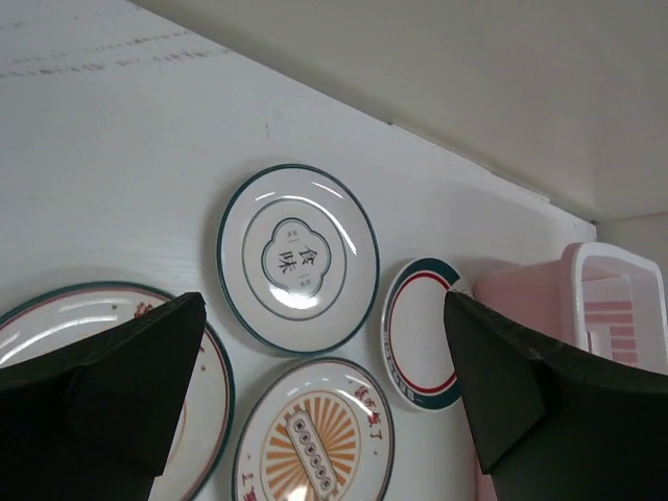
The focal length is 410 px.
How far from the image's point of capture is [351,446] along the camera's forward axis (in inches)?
15.76

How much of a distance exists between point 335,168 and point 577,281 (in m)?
0.288

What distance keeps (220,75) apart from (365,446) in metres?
0.383

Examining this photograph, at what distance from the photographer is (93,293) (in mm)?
278

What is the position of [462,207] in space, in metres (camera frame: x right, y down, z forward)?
(0.178, -0.070, 0.577)

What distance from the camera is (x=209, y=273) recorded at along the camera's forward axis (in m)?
0.338

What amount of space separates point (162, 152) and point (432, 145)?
35.8cm

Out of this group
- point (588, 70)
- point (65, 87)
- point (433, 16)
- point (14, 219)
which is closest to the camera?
point (14, 219)

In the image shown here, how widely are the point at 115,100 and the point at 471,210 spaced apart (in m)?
0.461

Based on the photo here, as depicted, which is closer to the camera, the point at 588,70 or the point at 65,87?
the point at 65,87

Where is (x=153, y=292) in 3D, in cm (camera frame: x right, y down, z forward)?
(-13.5, 2.7, 30.0)

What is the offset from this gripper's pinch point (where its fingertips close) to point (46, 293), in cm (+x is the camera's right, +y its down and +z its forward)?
(-18.1, 0.8, 11.1)

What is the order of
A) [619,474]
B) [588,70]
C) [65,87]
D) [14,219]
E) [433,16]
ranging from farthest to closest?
1. [588,70]
2. [433,16]
3. [65,87]
4. [14,219]
5. [619,474]

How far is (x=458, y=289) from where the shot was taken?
52.9 cm

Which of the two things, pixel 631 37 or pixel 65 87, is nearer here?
pixel 65 87

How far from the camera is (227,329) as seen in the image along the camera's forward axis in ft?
1.123

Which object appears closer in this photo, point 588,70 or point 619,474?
point 619,474

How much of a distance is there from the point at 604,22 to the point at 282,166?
302mm

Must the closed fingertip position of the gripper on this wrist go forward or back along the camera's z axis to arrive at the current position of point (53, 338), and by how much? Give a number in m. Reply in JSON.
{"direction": "forward", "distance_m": 0.115}

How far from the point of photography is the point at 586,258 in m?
0.459

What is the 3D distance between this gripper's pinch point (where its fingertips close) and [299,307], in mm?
242

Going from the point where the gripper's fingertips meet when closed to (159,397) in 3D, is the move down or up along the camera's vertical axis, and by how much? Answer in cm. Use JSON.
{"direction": "down", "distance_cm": 2.4}

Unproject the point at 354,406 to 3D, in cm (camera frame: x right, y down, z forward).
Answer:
(1.7, 15.0, 40.8)

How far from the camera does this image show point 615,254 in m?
0.511

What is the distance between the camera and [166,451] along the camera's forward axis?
12.0 centimetres

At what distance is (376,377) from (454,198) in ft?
0.903

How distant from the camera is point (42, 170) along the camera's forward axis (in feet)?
0.906
